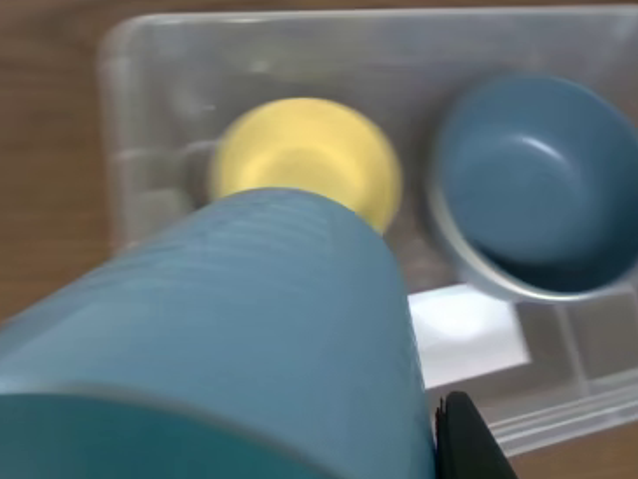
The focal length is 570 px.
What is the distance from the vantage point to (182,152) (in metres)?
0.456

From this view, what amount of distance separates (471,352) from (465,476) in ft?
1.215

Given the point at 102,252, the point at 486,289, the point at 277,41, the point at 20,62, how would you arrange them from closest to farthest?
the point at 277,41 → the point at 486,289 → the point at 102,252 → the point at 20,62

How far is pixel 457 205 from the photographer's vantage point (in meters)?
0.424

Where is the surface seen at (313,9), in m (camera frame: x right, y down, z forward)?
(-0.004, -0.207, 0.512)

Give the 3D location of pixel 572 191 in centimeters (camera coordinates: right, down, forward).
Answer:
(20.2, -3.8, 42.6)

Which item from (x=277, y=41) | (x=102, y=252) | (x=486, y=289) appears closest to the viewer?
(x=277, y=41)

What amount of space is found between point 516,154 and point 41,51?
0.381 m

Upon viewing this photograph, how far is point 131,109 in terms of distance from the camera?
32.3 centimetres

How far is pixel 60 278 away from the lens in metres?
0.422

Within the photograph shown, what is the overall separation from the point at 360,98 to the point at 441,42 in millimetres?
89

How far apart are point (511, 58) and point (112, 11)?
1.074 ft

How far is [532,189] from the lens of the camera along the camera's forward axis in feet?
1.423

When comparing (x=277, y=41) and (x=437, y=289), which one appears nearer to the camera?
(x=277, y=41)

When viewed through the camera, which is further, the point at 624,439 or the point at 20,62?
the point at 20,62

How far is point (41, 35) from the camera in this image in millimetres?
479

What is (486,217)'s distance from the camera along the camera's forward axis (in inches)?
16.79

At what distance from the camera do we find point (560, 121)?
0.417 metres

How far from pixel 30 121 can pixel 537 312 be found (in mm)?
412

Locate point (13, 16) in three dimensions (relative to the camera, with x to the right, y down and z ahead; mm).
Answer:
(-236, -175, 482)

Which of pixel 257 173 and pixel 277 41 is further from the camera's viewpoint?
pixel 257 173

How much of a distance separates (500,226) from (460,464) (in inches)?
14.79

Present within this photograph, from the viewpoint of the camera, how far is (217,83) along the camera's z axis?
43.9cm
